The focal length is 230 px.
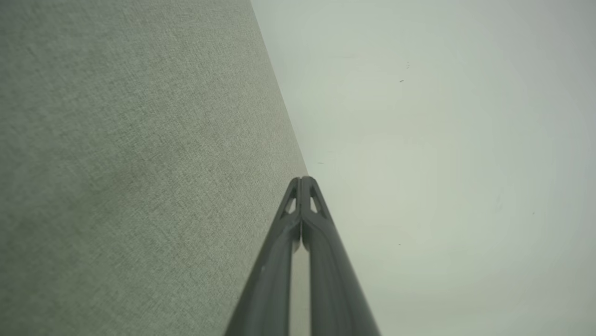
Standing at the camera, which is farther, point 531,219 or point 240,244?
point 531,219

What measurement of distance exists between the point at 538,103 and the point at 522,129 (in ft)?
0.177

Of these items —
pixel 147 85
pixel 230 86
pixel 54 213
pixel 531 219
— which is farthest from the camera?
pixel 531 219

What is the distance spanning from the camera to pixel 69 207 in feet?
0.352

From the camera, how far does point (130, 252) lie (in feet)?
0.429

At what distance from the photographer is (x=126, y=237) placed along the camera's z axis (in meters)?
0.130

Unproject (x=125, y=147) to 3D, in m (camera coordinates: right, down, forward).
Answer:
(-0.107, -0.019, 0.137)

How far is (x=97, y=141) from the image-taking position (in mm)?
123

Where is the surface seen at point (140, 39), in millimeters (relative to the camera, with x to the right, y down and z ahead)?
(-114, -100, 157)

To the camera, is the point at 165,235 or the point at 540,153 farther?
the point at 540,153

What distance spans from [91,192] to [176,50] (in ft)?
0.451

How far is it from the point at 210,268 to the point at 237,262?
0.035 metres

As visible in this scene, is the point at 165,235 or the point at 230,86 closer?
the point at 165,235

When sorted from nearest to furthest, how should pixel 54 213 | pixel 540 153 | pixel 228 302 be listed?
pixel 54 213
pixel 228 302
pixel 540 153

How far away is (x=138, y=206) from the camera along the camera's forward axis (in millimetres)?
139

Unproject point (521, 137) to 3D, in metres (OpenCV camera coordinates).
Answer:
(0.458, -0.082, 0.444)

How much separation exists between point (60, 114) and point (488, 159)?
2.121ft

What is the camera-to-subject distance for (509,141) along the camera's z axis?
45.2cm

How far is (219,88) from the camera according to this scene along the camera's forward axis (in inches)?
9.53

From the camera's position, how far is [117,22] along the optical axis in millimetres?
141

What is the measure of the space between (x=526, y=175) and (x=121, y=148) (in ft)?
2.282

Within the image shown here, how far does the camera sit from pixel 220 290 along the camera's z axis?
19.1 centimetres

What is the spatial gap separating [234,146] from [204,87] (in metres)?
0.065
